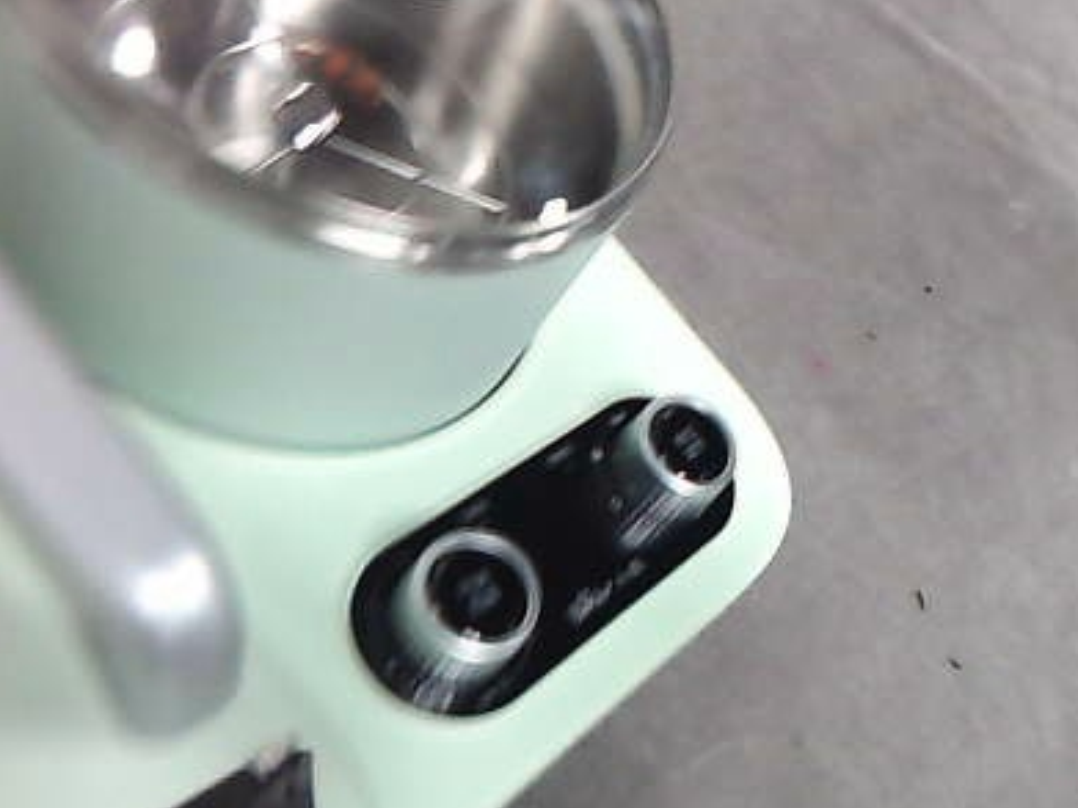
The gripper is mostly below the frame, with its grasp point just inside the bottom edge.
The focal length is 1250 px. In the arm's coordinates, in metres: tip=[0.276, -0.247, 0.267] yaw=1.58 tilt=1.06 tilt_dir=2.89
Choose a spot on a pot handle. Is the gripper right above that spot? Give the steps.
Pot handle: pixel (122, 544)
Spot straight below the gripper: below the image
Error right in the image ≈ -0.068 m
Error up in the image ≈ 0.074 m
Image right, in the arm's axes = (cos(yaw), sin(yaw)) = (cos(1.58), sin(1.58)) = (-0.009, 1.000)
Image up, in the arm's axes = (-sin(yaw), cos(yaw)) = (-1.000, -0.009)
Move = error right × image right + error up × image up = -0.068 × (-0.009, 1.000) + 0.074 × (-1.000, -0.009) = (-0.073, -0.069) m
New position = tip + move = (0.276, -0.247) + (-0.073, -0.069) = (0.203, -0.316) m
Distance to move = √((-0.073)² + (-0.069)²) = 0.100 m
Lined up (within 0.02 m)? 0.100 ≥ 0.02, so no
